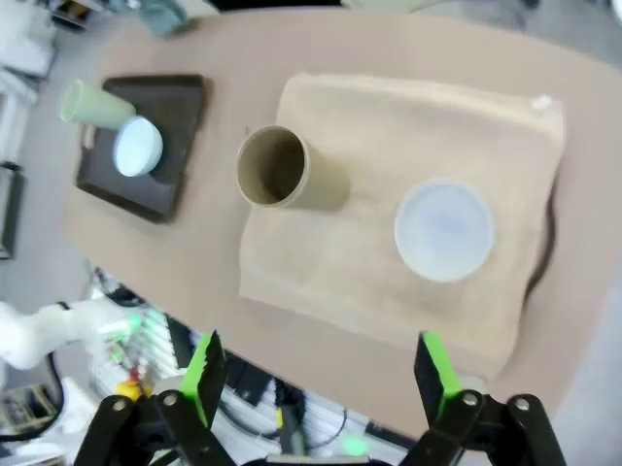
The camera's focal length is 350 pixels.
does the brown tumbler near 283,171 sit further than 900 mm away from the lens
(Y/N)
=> N
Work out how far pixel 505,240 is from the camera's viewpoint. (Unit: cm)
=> Close to 39.8 cm.
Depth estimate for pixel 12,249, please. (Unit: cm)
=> I'd estimate 285.1 cm.
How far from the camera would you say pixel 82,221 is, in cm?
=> Its depth is about 75.5 cm.
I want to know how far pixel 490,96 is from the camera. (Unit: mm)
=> Approximately 406 mm.
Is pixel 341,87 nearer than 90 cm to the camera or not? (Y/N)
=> Y
